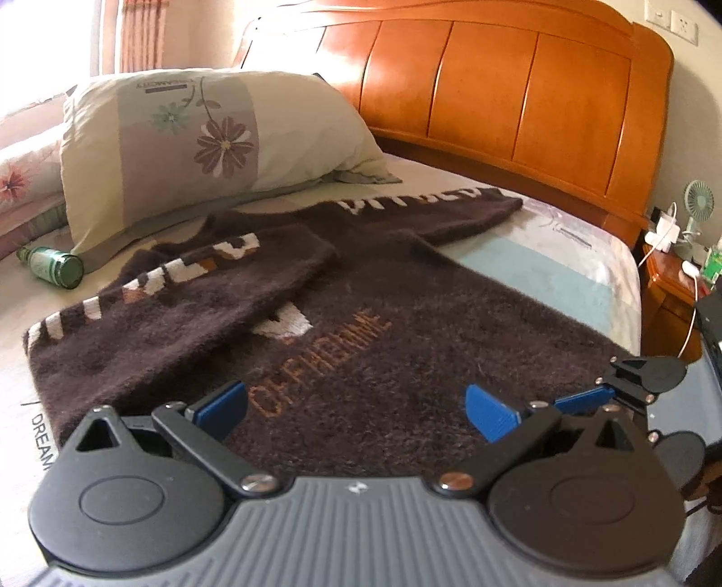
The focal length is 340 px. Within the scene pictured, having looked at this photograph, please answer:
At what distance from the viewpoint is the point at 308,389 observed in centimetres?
24.8

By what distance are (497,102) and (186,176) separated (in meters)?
0.738

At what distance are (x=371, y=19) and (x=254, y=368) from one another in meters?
1.155

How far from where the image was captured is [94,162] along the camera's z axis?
0.349 meters

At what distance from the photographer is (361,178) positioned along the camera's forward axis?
67.5cm

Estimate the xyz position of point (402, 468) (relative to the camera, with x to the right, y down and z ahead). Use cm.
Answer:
(2.9, 10.8, 20.2)

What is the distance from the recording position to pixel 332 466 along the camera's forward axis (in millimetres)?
199

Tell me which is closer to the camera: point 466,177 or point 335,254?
point 335,254

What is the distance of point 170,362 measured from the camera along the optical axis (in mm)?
236

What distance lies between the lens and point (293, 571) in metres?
0.038

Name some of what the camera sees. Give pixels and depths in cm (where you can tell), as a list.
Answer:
- green bottle (52, 267)
- flowered pillow (203, 136): 44.8 cm
- brown sweater (384, 361): 27.5 cm
- bed (564, 267): 45.8 cm

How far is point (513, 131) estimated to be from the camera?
698 millimetres

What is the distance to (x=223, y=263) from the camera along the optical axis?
0.359m

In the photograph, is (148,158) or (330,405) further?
(148,158)

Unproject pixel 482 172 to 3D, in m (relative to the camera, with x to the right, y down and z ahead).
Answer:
(0.324, -0.343, 0.791)

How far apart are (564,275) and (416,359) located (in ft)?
1.039

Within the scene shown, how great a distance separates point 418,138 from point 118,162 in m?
0.763

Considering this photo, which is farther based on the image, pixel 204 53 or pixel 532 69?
pixel 204 53
